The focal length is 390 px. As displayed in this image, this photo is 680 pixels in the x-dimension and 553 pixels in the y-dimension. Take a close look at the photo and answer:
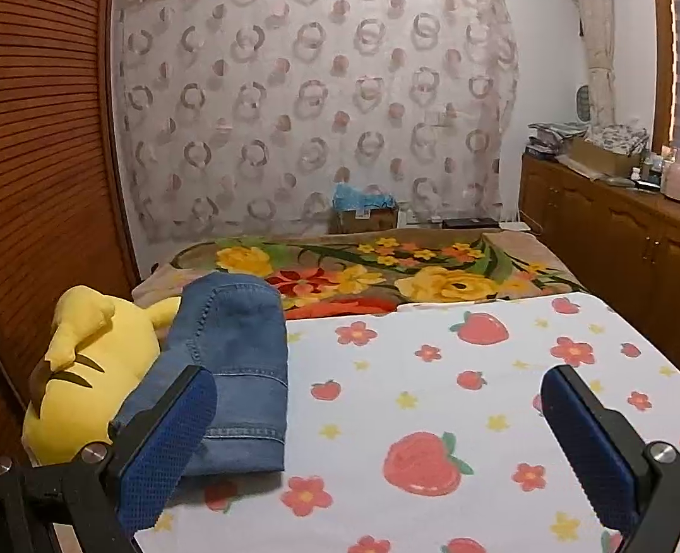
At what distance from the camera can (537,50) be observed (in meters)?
1.793

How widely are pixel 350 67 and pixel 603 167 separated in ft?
4.488

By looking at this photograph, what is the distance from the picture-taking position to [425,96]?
1.894m

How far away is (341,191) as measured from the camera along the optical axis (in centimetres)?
206.3

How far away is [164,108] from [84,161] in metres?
1.086

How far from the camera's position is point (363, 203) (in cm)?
199.4

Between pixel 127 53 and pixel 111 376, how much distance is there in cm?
188.0

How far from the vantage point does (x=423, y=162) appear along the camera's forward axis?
2.043 m

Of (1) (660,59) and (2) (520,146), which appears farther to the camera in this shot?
(2) (520,146)

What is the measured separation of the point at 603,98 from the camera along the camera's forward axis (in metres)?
1.607

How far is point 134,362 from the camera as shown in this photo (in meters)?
0.619

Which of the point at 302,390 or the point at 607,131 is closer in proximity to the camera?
the point at 302,390

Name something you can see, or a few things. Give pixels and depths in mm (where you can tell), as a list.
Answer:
- pants (237, 371): 373 mm
- yellow plush toy (84, 371): 512 mm
- strawberry-print sheet (450, 445): 333 mm
- louvered wooden wardrobe (9, 92)

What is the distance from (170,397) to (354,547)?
238 millimetres

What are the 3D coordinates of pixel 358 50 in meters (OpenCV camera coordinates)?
(0.072, -1.166, 1.766)

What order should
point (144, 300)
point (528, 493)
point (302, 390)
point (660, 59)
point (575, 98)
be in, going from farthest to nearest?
point (575, 98) → point (660, 59) → point (144, 300) → point (302, 390) → point (528, 493)

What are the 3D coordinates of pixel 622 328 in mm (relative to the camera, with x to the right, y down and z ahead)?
(417, 82, 464)

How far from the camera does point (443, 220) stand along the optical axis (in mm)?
2097
